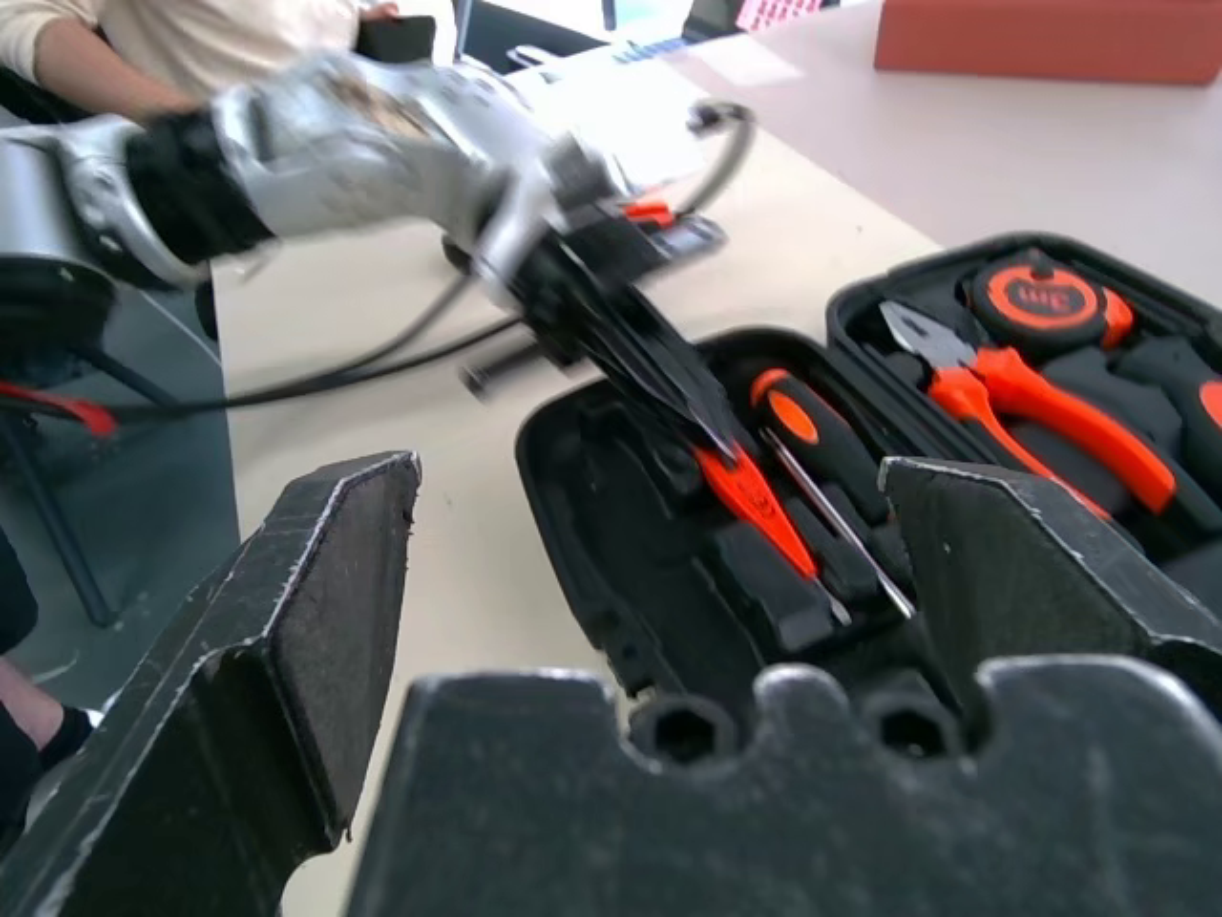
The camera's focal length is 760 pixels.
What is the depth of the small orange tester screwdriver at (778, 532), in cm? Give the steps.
Actual size ≈ 7.8 cm
Opposite edges: (715, 453), (848, 620)
Size in pixels = √((848 - 715)² + (620 - 453)²) = 213 px
Depth = focal length · actual size / size in pixels = 760 · 7.8 / 213 = 27.8 cm
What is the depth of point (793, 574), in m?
0.25
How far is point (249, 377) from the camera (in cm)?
39.8
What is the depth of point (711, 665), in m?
0.25
